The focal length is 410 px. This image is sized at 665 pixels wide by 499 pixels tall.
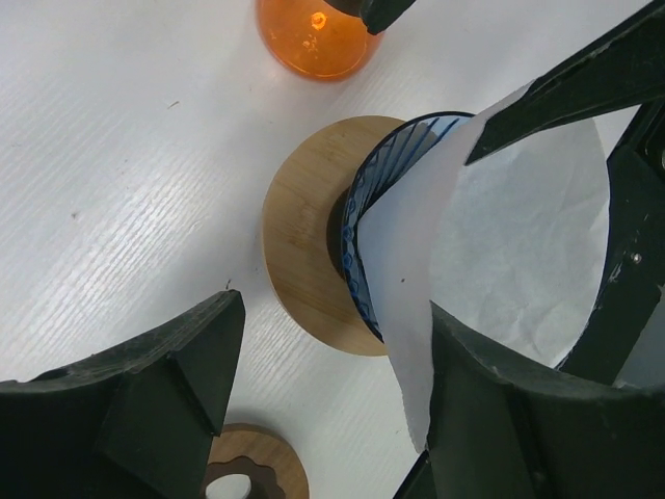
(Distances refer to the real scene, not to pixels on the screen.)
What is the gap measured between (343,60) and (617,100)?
0.695ft

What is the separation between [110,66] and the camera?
244 millimetres

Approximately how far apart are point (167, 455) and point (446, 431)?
0.06 m

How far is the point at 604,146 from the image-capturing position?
1.247ft

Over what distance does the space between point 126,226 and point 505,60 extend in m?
0.32

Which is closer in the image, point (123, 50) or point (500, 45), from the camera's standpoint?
point (123, 50)

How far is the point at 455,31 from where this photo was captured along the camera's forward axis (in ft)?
1.06

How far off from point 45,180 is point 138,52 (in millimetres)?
96

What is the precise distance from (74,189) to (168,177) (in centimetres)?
5.4

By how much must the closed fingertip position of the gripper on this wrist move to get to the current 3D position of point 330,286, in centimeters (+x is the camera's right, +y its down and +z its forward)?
(0.2, -0.1, 4.4)

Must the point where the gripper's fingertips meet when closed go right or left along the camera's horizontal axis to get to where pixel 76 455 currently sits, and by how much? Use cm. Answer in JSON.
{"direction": "left", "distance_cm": 3.4}

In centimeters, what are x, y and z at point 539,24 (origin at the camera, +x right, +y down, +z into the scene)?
(17.7, -20.0, 35.1)

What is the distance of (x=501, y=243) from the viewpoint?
0.15 meters

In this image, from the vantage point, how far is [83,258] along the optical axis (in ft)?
0.79

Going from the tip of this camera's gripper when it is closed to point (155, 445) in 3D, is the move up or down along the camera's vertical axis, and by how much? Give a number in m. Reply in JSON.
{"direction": "down", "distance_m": 0.022}

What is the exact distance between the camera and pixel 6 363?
0.755 ft

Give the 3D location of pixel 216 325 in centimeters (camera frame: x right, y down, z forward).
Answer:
(-3.5, 2.1, 11.7)

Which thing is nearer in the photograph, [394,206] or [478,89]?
[394,206]

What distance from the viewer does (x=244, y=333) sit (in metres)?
0.27

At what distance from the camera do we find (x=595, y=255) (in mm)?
137

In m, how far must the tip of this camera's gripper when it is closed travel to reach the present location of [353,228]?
0.03

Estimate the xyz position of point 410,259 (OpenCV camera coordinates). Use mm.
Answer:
(23, 2, 127)

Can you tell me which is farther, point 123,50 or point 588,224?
point 123,50

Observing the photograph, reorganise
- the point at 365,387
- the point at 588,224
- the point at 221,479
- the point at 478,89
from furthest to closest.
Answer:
the point at 478,89 → the point at 365,387 → the point at 221,479 → the point at 588,224

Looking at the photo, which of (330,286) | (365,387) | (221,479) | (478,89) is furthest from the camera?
(478,89)

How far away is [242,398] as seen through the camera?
0.900 feet

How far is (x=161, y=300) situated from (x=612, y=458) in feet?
0.84
